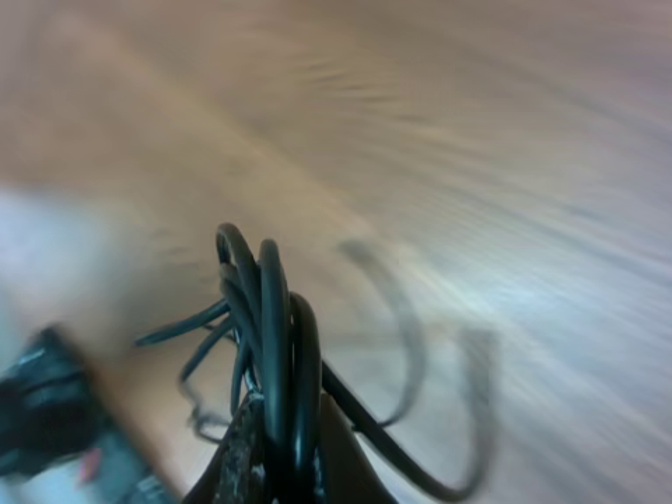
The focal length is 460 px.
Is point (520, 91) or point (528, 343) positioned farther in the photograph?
point (520, 91)

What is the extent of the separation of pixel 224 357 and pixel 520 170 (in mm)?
365

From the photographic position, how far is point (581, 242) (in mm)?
417

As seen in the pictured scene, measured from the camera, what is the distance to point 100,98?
0.655 m

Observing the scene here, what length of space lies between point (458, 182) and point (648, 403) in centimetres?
24.4

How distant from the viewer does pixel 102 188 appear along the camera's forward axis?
2.025ft

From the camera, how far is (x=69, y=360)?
55.7 cm

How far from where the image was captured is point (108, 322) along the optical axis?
56.8 cm

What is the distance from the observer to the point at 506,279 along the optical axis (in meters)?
0.430

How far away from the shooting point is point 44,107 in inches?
27.34

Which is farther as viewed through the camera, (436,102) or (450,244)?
(436,102)

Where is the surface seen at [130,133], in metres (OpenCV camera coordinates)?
(-0.289, -0.167, 0.619)

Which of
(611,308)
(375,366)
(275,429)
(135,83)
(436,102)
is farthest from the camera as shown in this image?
(135,83)

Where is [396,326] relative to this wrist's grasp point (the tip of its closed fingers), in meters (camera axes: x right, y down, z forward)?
(0.066, 0.039, 0.358)

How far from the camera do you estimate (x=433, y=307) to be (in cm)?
44.6

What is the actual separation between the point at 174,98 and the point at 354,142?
27.7cm

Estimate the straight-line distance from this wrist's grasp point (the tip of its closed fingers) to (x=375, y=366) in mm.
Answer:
368

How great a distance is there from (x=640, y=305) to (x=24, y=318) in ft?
2.416

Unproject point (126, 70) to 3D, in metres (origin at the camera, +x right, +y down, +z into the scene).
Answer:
(-0.309, -0.268, 0.647)

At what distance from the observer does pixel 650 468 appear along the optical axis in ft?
1.215

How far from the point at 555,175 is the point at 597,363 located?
170mm

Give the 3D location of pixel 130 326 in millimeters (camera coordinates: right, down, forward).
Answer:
(-258, 94, 555)

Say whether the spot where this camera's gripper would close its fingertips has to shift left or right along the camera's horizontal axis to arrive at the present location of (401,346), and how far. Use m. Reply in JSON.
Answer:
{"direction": "right", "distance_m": 0.069}

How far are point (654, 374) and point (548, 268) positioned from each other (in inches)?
4.49

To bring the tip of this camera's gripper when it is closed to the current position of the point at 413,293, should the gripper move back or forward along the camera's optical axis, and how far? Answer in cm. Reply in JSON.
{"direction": "forward", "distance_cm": 35.9}

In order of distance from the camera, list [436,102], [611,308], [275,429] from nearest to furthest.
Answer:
[275,429]
[611,308]
[436,102]

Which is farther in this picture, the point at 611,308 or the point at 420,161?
the point at 420,161
